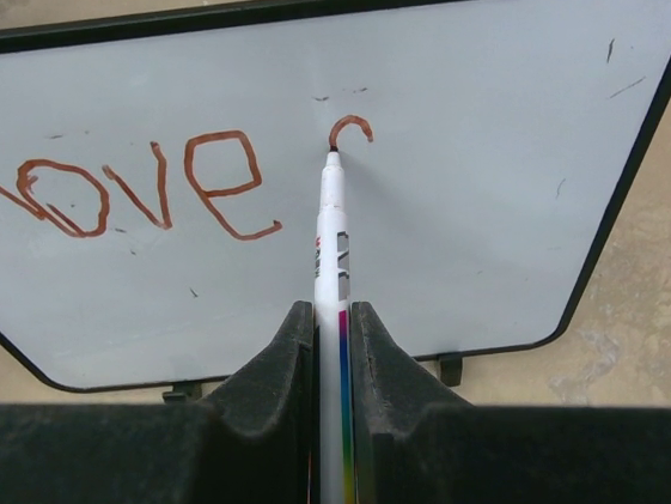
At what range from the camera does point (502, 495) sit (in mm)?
30

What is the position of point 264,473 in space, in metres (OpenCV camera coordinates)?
(-0.006, 0.019, 0.045)

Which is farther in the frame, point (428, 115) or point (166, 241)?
point (166, 241)

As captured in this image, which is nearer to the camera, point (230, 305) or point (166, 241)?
point (166, 241)

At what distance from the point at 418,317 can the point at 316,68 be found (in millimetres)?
147

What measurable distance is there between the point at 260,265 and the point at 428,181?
0.083 meters

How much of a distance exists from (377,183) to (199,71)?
7.6 centimetres

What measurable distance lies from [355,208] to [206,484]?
0.596 ft

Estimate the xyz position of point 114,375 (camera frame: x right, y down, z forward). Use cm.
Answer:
(-12.6, 7.0, 29.5)

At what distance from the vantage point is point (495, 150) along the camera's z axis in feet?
0.632

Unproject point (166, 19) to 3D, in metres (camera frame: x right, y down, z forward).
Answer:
(-0.049, -0.067, 0.150)

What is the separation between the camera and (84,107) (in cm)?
16.9

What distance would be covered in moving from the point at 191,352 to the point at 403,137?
0.169 m

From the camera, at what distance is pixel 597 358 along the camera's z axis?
1.082ft

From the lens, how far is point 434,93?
17.4 centimetres

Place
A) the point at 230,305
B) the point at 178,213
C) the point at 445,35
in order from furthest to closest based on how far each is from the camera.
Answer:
the point at 230,305, the point at 178,213, the point at 445,35

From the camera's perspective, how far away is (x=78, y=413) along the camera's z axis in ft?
0.111

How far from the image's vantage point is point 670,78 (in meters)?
0.176

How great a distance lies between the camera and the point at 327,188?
17.0 centimetres

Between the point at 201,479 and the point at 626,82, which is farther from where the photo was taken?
the point at 626,82

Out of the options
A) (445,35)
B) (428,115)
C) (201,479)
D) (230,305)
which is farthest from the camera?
(230,305)

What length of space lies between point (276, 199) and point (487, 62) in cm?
9.0

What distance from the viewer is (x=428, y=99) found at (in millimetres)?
175
